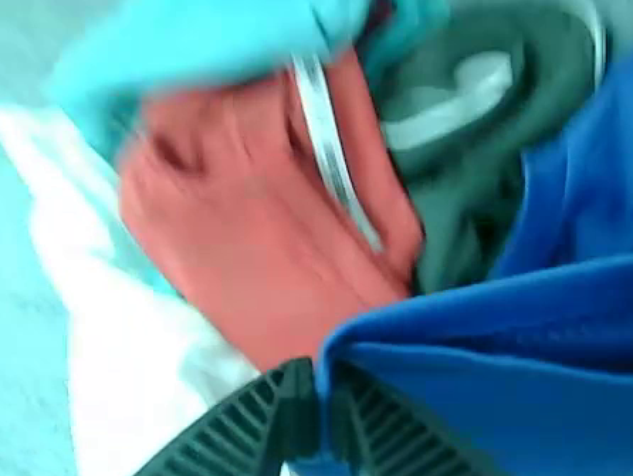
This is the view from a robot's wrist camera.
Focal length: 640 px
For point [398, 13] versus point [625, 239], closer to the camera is point [625, 239].
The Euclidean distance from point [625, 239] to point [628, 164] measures 3 centimetres.
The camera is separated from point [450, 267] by 24 centimetres.
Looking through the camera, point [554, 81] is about 27 centimetres away.
